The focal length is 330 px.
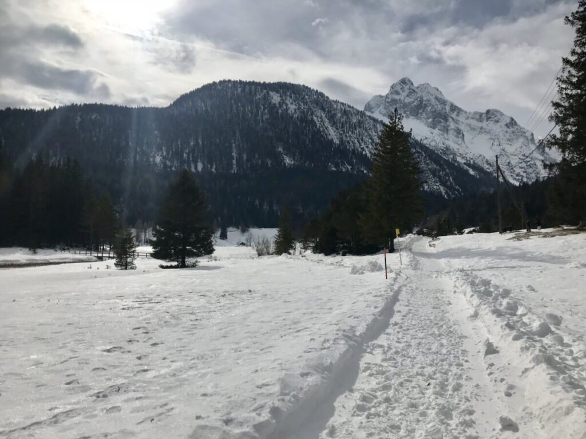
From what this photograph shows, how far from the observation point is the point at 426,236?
69.5 meters

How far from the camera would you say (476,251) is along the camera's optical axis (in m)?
25.2

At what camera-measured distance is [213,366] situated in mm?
5449

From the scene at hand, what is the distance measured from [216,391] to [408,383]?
2.82 metres

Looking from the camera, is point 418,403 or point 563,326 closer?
point 418,403

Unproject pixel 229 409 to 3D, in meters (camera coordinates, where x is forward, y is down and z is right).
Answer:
(3.87, 2.22, -0.74)

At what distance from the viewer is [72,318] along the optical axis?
857 centimetres

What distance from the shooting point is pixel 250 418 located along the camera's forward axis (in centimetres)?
367

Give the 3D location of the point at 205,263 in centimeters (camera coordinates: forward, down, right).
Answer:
(3488, 467, -924)

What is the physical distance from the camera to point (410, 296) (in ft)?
38.4

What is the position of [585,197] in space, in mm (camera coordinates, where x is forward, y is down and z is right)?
(20500, -1363, 18102)

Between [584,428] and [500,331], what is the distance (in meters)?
3.57

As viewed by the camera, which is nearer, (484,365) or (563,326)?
(484,365)

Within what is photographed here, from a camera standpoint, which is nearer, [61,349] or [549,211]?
[61,349]

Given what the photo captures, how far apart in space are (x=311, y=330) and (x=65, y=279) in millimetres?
18462

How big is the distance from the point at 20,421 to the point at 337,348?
452cm

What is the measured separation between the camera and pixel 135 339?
684cm

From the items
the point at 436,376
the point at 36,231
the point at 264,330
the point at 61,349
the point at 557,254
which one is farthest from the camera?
the point at 36,231

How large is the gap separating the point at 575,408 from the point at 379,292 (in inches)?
315

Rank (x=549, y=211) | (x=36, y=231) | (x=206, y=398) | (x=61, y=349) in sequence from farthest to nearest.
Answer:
(x=36, y=231) > (x=549, y=211) > (x=61, y=349) > (x=206, y=398)

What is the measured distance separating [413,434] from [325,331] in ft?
11.4

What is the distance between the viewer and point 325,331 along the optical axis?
7.21 metres

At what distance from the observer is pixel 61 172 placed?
74.3 meters
